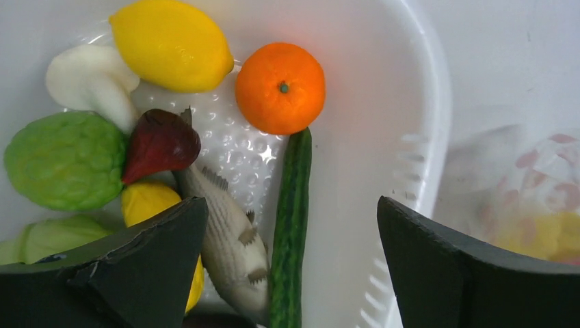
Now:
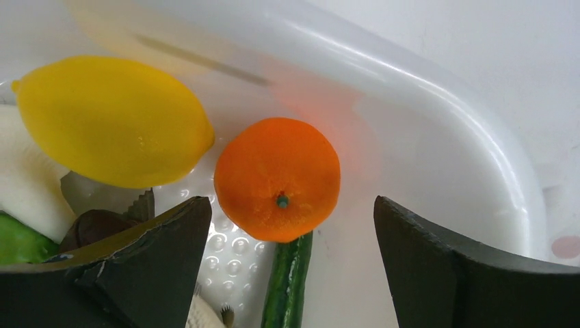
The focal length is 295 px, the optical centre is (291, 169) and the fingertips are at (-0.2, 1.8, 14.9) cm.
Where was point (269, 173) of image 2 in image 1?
[274, 68]
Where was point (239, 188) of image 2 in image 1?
[253, 84]
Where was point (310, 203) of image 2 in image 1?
[303, 88]
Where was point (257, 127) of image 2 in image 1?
[263, 47]
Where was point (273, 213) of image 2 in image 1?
[278, 97]
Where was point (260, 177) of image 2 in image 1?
[268, 72]
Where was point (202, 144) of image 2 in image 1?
[226, 64]
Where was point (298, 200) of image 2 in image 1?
[295, 86]
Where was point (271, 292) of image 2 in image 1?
[282, 190]
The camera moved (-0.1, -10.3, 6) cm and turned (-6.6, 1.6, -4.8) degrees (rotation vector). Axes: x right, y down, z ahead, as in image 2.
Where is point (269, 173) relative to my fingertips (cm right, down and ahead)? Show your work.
Same point in image 1: (274, 68)
Lens distortion: small
Without the rotation = (274, 68) rotated by (6.6, -1.6, 4.8) degrees = (275, 27)
Parallax in y = 27 - 173 = -146 px
Pixels from centre = 27 - 169 = -142 px
Depth = (focal length · move down - pixels from centre · move ahead) / parallax = (295 · (-10.3) - (-142) · 6) / (-146) = (-3038.5 - (-852)) / (-146) = -2186.5 / (-146) = 15.0 cm
Right of the camera = (x - centre x) · depth / focal length = (269 - 291) · 15.0 / 295 = -1.1 cm
Down from the camera = (y - centre y) · depth / focal length = (173 - 169) · 15.0 / 295 = 0.2 cm
From the fingertips = (right, down, depth) - fingertips = (-1.1, 0.2, 15.0) - (-0.2, 1.8, 14.9) = (-0.9, -1.6, 0.1) cm
Between the fingers? maybe
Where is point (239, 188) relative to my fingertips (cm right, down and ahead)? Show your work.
Same point in image 1: (253, 84)
Lens distortion: small
Without the rotation = (253, 84) rotated by (6.6, -1.6, 4.8) degrees = (252, 42)
Parallax in y = 42 - 188 = -146 px
Pixels from centre = 42 - 169 = -127 px
Depth = (focal length · move down - pixels from centre · move ahead) / parallax = (295 · (-10.3) - (-127) · 6) / (-146) = (-3038.5 - (-762)) / (-146) = -2276.5 / (-146) = 15.6 cm
Right of the camera = (x - centre x) · depth / focal length = (239 - 291) · 15.6 / 295 = -2.7 cm
Down from the camera = (y - centre y) · depth / focal length = (188 - 169) · 15.6 / 295 = 1.0 cm
From the fingertips = (right, down, depth) - fingertips = (-2.7, 1.0, 15.6) - (-0.2, 1.8, 14.9) = (-2.5, -0.8, 0.7) cm
Between the fingers? maybe
